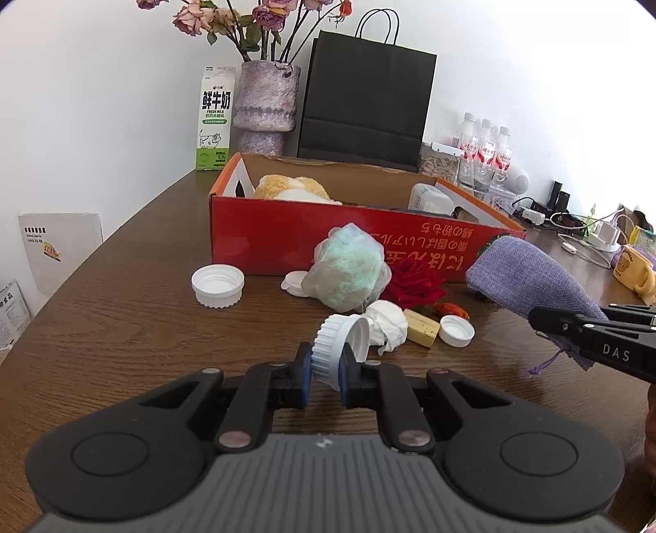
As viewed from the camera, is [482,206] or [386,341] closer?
[386,341]

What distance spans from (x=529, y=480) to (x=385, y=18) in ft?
2.66

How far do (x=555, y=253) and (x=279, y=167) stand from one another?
1.824 feet

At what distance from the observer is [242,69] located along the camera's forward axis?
50.6 centimetres

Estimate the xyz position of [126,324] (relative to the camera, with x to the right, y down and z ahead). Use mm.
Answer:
(-144, 37, 185)

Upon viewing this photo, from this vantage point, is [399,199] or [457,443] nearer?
[457,443]

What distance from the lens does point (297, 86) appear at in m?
0.55

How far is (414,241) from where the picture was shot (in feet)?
0.88

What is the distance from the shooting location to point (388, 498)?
1.62 inches

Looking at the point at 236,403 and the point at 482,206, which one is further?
the point at 482,206

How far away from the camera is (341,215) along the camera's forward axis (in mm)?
243

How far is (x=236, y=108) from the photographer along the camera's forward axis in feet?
1.78

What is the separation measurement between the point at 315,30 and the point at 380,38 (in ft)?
0.51

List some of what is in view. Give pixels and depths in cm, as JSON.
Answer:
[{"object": "white ribbed cap", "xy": [340, 349], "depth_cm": 12.7}]

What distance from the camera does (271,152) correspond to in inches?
23.37

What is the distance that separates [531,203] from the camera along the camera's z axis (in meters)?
0.78

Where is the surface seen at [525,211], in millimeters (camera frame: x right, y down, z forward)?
(534, -168, 680)

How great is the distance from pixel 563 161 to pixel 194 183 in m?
1.07
